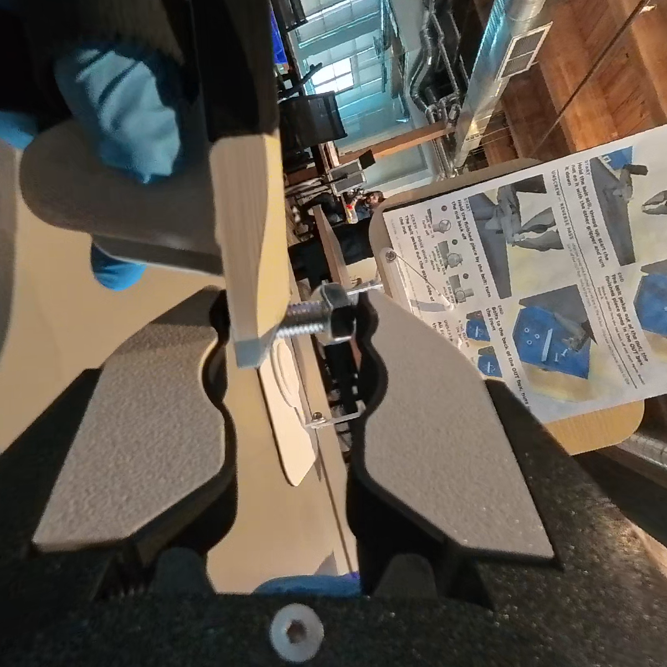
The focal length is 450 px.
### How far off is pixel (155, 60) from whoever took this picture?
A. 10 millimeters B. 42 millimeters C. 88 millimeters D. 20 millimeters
C.

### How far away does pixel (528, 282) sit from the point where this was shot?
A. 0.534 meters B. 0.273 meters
A.

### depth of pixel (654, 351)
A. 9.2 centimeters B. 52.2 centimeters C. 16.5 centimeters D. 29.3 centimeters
B.

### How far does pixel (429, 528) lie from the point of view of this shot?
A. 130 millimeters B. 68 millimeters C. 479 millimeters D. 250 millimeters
B.

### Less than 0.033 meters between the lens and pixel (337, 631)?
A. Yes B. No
B.

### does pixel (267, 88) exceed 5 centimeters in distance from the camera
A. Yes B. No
A.

